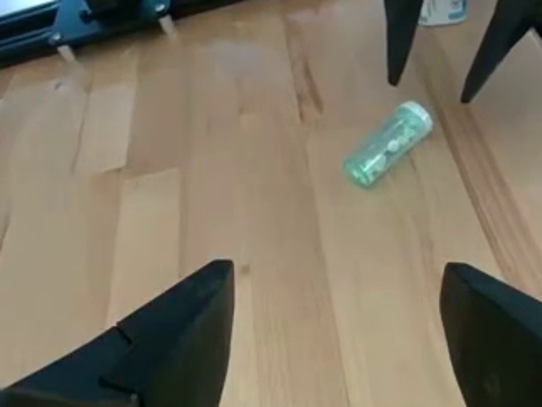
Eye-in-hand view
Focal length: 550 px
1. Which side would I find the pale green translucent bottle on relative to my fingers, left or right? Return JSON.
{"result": "right"}
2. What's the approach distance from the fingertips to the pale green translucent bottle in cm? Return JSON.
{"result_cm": 25.5}
